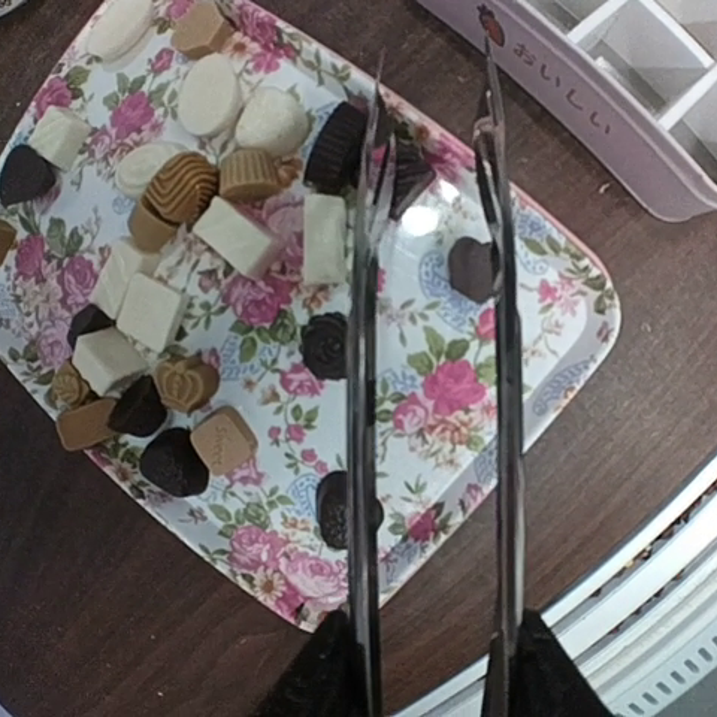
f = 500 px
(1) Which answer, right or left, is the true side of the gripper where the chocolate at (169,463) sits in the camera view?
Solution: Left.
(2) To group a napkin with the chocolate at (169,463), which side of the photo, left or right, should it be placed on?
Solution: Left.
